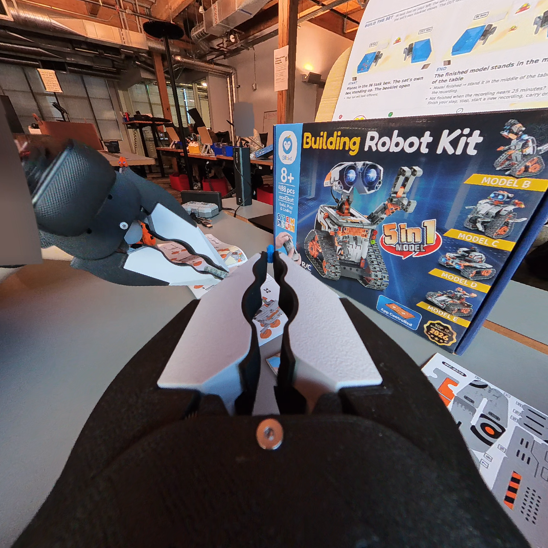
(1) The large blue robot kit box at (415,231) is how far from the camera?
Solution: 240 mm.
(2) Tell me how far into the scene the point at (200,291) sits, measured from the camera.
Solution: 347 mm.
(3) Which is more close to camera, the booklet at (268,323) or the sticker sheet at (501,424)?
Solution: The sticker sheet.
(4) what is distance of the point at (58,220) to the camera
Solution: 101 mm.
